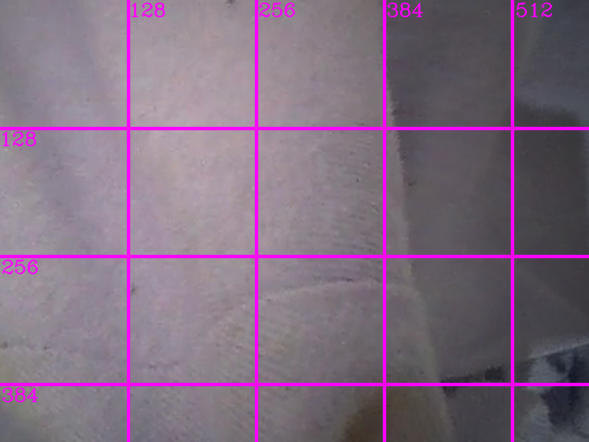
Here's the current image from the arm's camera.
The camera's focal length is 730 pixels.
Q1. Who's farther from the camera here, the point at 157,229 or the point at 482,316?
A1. The point at 482,316

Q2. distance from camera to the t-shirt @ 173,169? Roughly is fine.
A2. 0.09 meters

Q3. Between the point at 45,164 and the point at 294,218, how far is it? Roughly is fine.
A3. 0.03 meters

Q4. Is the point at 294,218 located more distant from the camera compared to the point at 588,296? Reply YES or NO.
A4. NO

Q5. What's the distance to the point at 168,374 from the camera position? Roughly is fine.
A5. 0.07 meters

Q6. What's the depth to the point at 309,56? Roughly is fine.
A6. 0.10 meters

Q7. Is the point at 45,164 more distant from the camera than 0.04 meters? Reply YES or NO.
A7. YES

